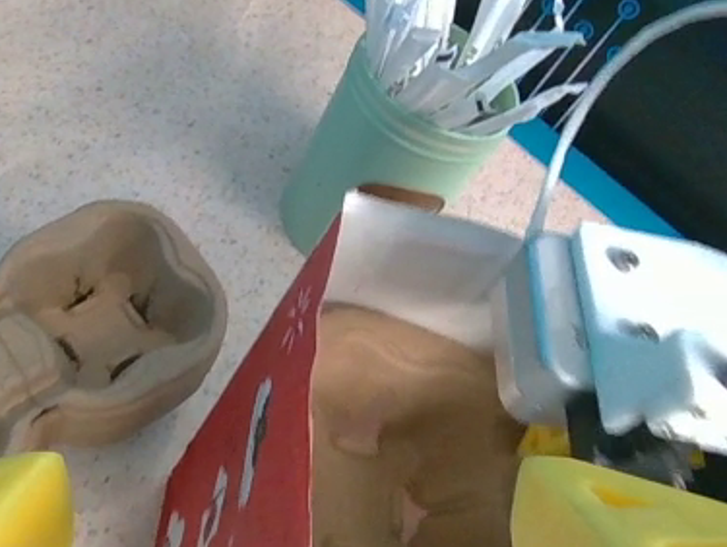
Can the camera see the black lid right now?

No

